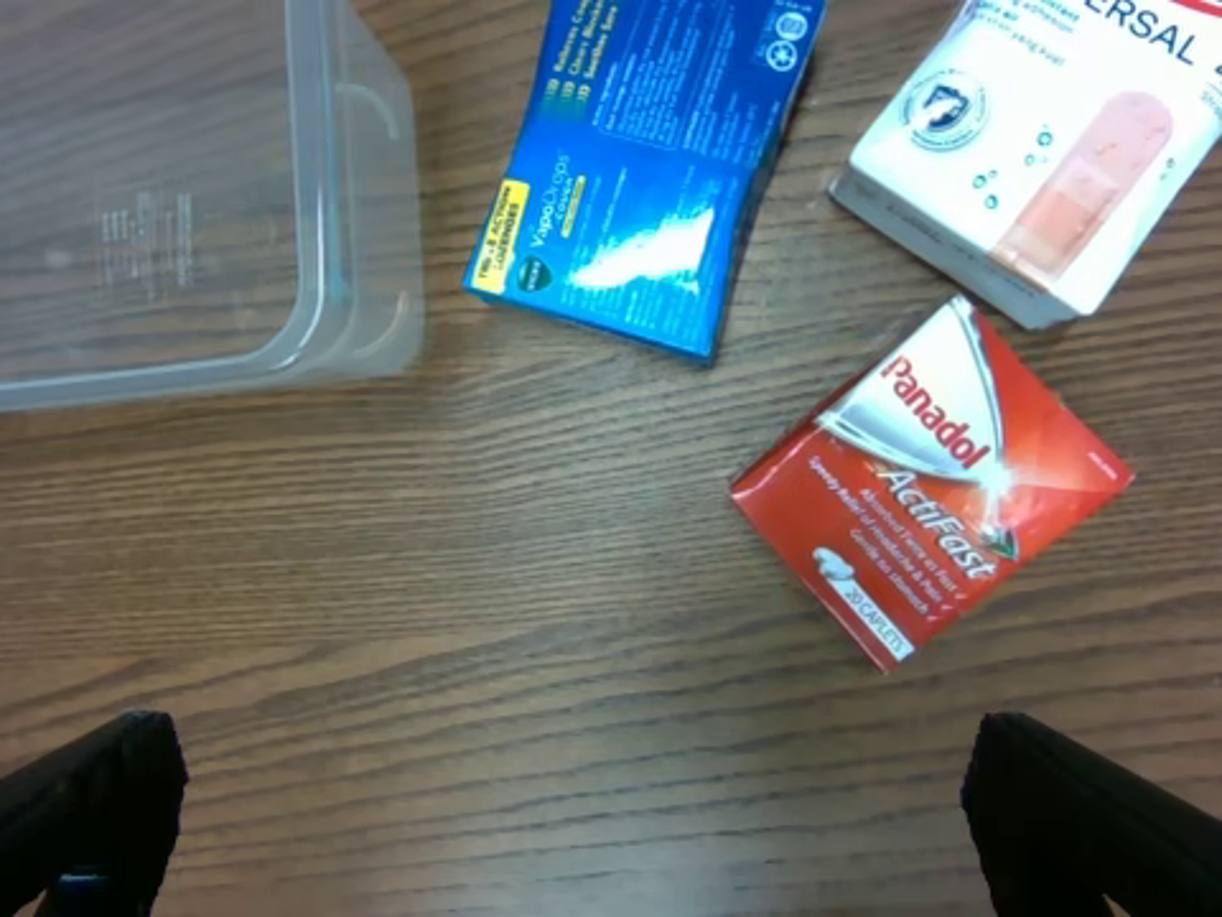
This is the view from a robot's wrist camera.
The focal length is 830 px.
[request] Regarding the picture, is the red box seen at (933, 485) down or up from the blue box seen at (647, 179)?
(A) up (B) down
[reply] B
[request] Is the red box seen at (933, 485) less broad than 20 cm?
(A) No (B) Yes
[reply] B
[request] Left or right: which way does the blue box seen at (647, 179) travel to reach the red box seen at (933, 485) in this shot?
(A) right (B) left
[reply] A
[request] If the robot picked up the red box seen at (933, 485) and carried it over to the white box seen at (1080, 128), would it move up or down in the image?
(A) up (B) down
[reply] A
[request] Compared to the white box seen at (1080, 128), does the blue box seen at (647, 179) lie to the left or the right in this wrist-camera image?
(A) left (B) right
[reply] A
